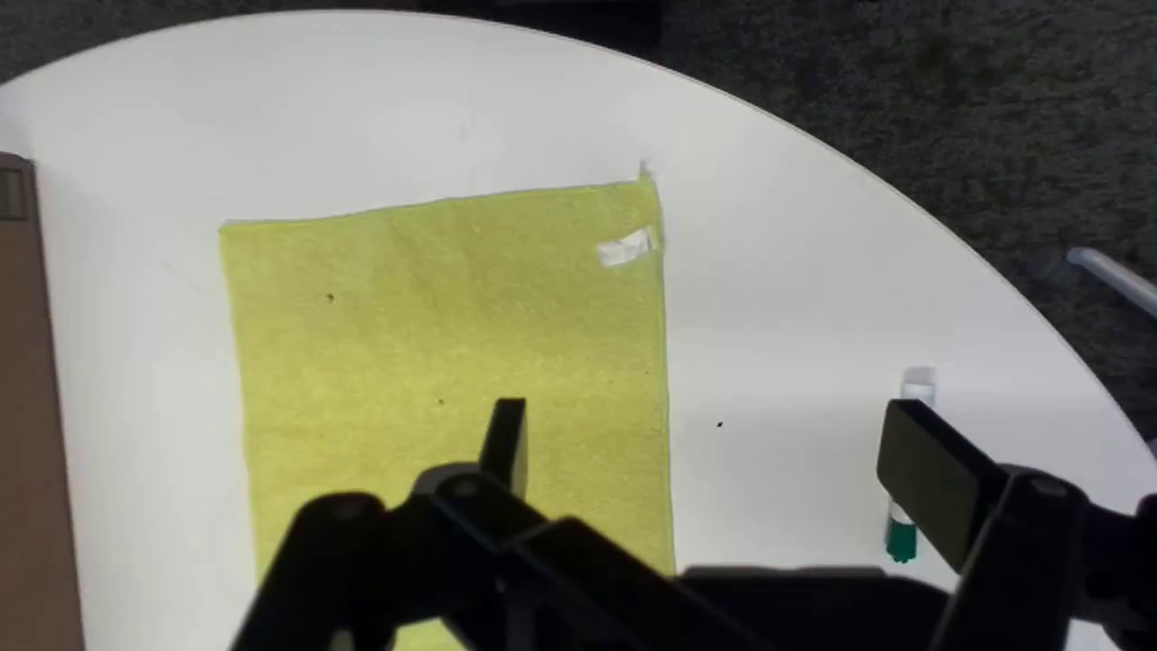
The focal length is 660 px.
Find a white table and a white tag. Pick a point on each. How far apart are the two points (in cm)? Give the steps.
White table: at (787, 316), depth ≈ 44.0 cm
White tag: at (626, 248), depth ≈ 44.8 cm
Offset across the image ≈ 11.6 cm
Depth offset = 44.8 - 44.0 = 0.8 cm
Straight-line distance = sqrt(offset across the image^2 + depth offset^2) = sqrt(11.6^2 + 0.8^2) = 11.6 cm
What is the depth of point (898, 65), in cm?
113.1
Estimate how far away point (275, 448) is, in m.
0.497
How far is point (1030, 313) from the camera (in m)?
0.420
